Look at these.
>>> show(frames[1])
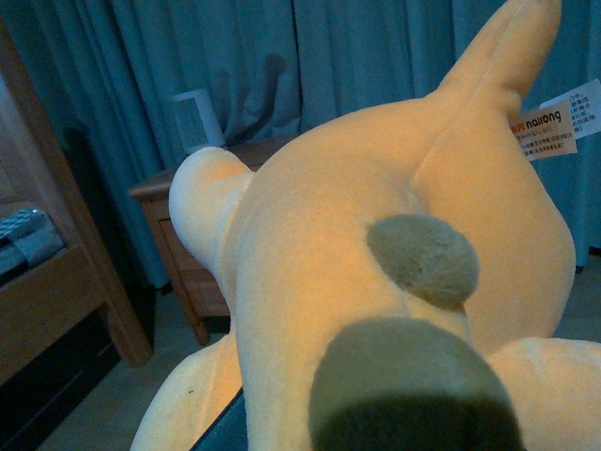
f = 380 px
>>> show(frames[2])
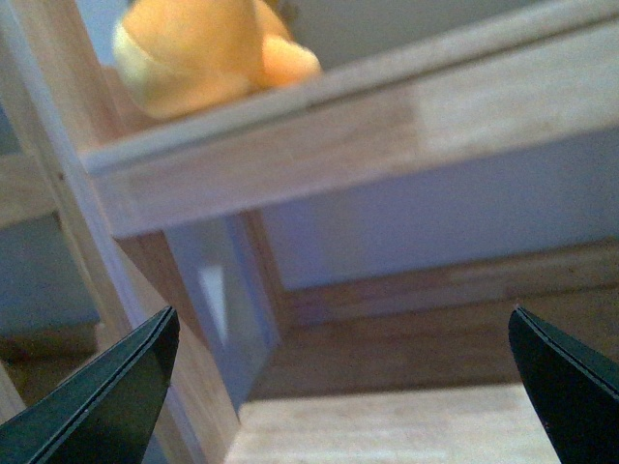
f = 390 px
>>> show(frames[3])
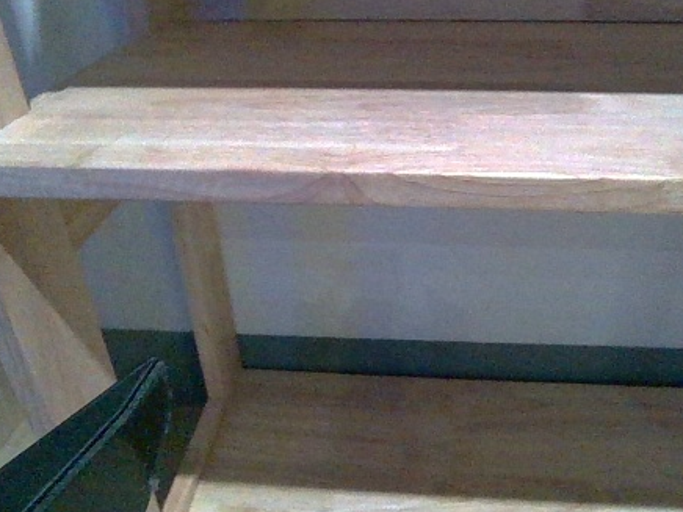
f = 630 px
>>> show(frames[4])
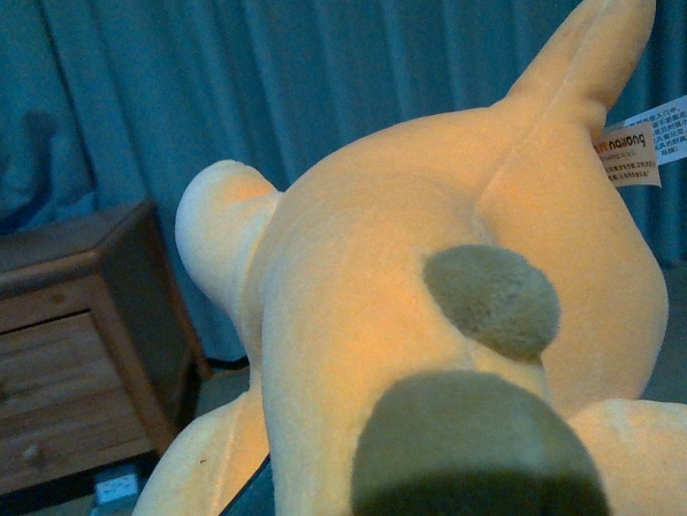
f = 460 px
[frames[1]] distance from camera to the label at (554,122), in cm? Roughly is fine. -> 16 cm
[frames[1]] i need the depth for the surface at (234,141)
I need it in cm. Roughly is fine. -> 109 cm
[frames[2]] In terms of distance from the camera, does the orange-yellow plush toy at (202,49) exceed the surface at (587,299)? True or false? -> false
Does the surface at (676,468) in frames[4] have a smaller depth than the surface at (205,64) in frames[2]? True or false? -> true
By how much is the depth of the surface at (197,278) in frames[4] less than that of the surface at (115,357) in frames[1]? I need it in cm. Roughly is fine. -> 95 cm
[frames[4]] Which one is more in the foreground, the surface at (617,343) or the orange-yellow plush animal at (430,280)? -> the orange-yellow plush animal at (430,280)
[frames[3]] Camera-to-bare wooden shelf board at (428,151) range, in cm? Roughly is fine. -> 28 cm
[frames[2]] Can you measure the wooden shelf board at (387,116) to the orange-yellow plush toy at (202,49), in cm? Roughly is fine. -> 13 cm
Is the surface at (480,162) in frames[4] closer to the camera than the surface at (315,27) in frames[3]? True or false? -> true
